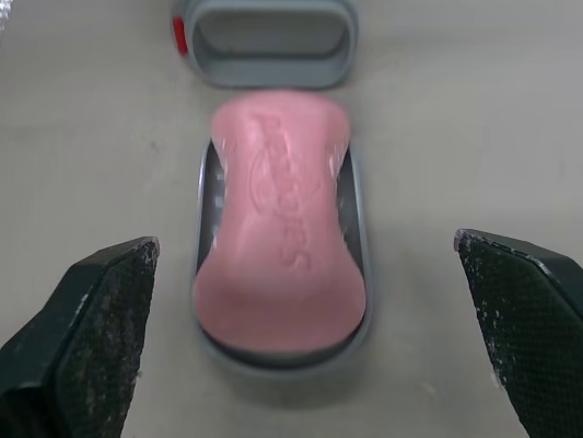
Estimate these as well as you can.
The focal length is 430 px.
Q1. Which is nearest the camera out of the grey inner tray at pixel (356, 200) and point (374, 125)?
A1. the grey inner tray at pixel (356, 200)

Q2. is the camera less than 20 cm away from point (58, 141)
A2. yes

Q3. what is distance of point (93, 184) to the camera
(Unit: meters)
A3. 0.16 m

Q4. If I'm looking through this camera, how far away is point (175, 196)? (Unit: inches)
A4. 6 in

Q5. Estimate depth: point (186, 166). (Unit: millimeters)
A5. 164 mm

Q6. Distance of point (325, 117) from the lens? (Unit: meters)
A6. 0.14 m

